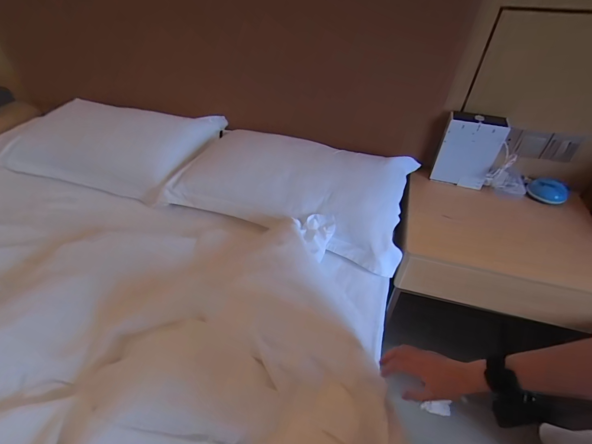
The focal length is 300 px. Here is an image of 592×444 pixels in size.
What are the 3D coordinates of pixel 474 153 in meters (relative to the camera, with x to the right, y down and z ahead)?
(0.590, -0.227, 0.987)

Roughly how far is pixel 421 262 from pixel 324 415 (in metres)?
0.508

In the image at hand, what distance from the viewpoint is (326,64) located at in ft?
3.151

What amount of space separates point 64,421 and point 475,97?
1.511 metres

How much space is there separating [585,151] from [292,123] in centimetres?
108.9

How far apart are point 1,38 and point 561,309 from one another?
239.7cm

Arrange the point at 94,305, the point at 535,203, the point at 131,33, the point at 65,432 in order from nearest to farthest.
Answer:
the point at 65,432 → the point at 94,305 → the point at 535,203 → the point at 131,33

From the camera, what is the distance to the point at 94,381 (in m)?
0.506

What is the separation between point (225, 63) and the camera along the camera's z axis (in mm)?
1304

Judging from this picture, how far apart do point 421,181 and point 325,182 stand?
0.411 metres

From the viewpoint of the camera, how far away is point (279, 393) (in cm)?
53.0

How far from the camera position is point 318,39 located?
2.791 ft

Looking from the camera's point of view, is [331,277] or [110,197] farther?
[110,197]

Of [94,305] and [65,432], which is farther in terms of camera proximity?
[94,305]

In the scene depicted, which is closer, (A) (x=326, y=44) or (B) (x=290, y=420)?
(B) (x=290, y=420)

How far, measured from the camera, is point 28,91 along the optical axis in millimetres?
1550

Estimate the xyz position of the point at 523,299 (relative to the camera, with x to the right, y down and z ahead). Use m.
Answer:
(0.634, 0.216, 0.835)

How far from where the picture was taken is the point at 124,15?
1283 mm

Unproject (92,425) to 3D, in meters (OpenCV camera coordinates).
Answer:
(-0.307, 0.307, 0.451)

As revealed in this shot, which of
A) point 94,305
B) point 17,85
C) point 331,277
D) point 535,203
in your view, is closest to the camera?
point 94,305

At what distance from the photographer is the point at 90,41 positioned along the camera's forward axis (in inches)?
55.40

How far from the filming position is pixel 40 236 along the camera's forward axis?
847 millimetres

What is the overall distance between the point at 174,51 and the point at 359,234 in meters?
1.212
